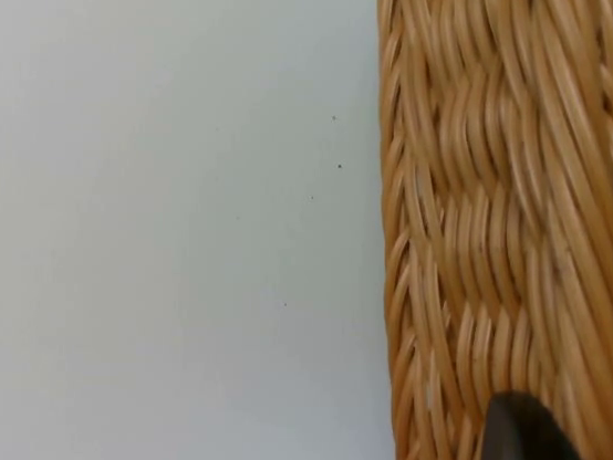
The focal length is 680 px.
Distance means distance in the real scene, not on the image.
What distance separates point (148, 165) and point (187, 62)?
4.9 centimetres

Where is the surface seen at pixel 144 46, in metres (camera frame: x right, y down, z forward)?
(-0.068, -0.077, 0.290)

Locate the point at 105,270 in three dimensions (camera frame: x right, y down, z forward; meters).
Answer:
(-0.081, 0.016, 0.275)

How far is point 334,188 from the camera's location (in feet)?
1.070

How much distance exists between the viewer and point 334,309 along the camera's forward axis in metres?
0.321

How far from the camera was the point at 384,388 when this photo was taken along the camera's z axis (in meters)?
0.329

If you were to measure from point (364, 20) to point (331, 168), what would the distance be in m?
0.078

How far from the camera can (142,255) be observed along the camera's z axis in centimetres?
28.2

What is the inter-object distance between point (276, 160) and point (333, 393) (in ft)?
0.367

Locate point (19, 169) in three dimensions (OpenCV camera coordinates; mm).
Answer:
(-110, -23, 264)

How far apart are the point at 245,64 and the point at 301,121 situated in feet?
0.119

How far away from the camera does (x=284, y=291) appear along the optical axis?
1.017ft

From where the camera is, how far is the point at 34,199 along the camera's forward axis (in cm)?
26.6

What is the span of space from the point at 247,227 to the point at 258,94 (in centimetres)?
6.1

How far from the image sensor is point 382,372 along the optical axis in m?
0.329

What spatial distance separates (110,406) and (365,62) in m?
0.200

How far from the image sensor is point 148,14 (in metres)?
0.293

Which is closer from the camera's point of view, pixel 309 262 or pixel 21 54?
pixel 21 54

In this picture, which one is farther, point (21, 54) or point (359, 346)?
point (359, 346)

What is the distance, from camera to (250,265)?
30.3cm
